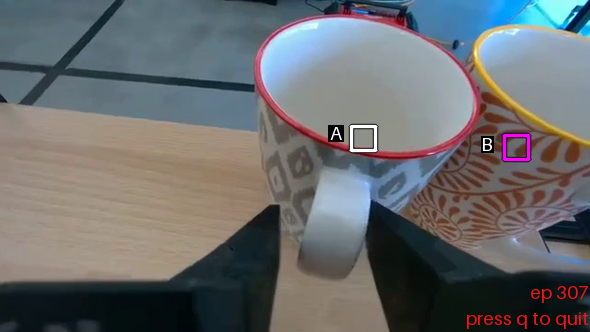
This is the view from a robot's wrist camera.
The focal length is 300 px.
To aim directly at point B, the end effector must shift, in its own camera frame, up.
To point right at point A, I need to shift 2.3 centimetres to the right and 1.8 centimetres up.
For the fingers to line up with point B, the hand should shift 7.2 centimetres to the right.
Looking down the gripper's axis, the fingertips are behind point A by 4.4 centimetres.
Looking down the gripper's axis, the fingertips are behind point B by 1.0 centimetres.
